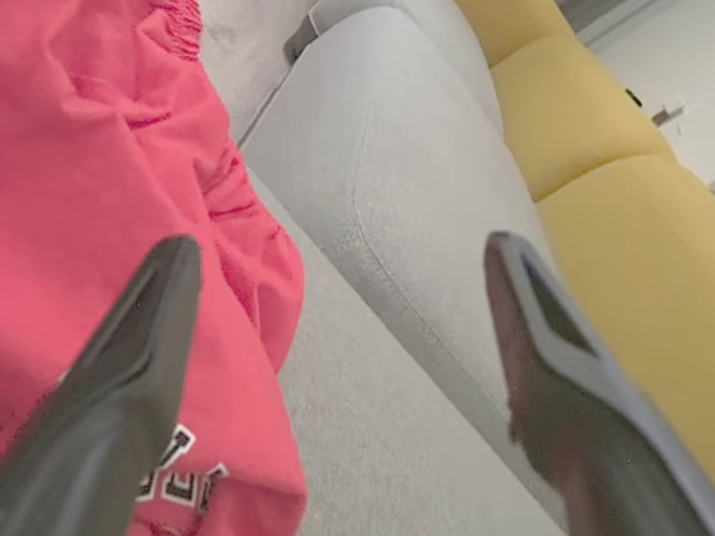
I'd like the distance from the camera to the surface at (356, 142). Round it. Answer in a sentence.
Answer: I'd estimate 31 inches.
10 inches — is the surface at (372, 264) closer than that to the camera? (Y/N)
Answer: N
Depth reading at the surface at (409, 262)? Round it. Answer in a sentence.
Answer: The depth is 26 inches.
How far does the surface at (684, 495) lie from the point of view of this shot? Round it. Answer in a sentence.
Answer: I'd say 3 inches.
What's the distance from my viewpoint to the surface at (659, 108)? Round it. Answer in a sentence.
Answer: The camera is 94 inches from the surface at (659, 108).
